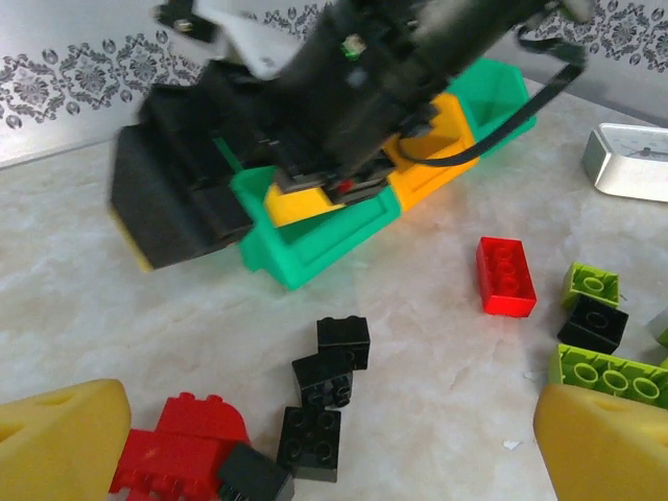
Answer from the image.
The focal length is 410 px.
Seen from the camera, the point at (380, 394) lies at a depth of 10 inches.
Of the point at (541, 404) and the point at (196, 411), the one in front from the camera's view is the point at (541, 404).
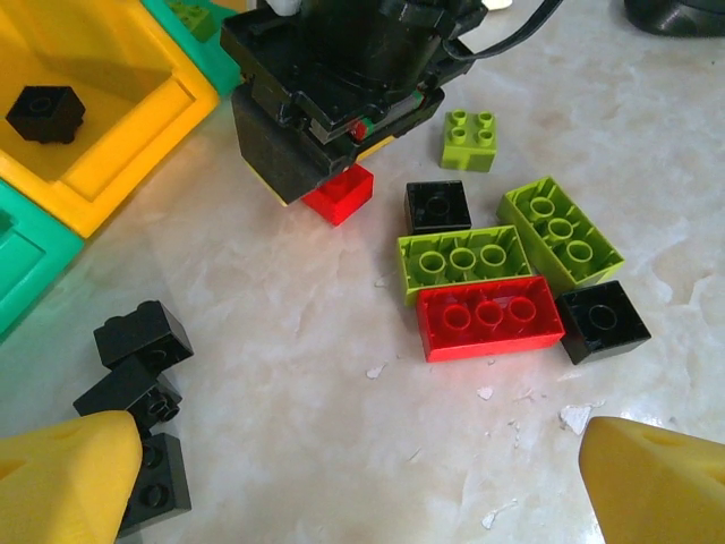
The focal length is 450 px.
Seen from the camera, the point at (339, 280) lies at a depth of 10 inches.
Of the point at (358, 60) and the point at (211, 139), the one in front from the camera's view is the point at (358, 60).
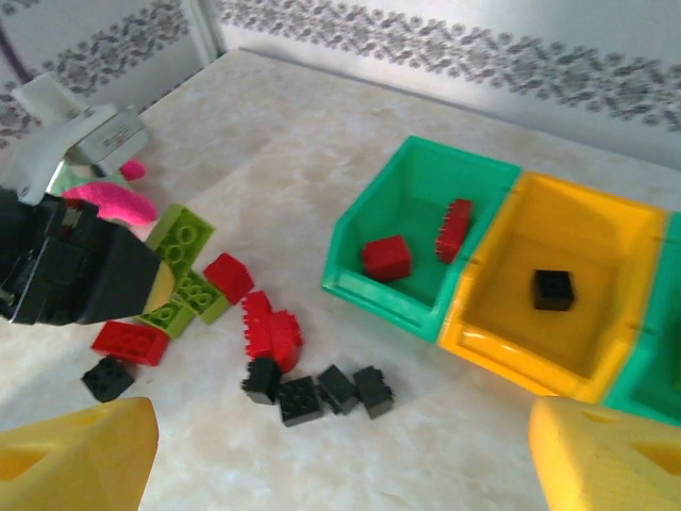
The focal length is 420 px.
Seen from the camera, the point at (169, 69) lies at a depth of 30 inches.
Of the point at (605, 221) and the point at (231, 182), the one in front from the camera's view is the point at (605, 221).
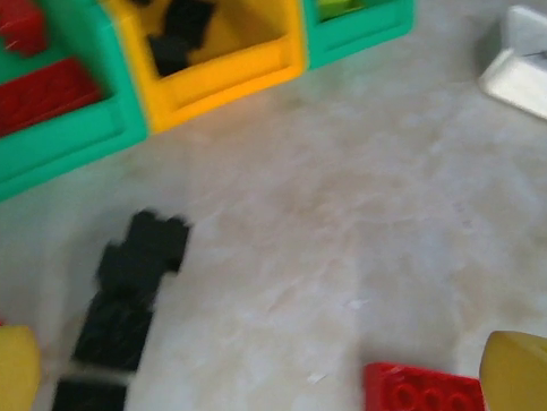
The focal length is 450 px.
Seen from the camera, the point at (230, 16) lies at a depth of 13 inches.
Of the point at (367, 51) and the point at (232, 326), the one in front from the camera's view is the point at (232, 326).
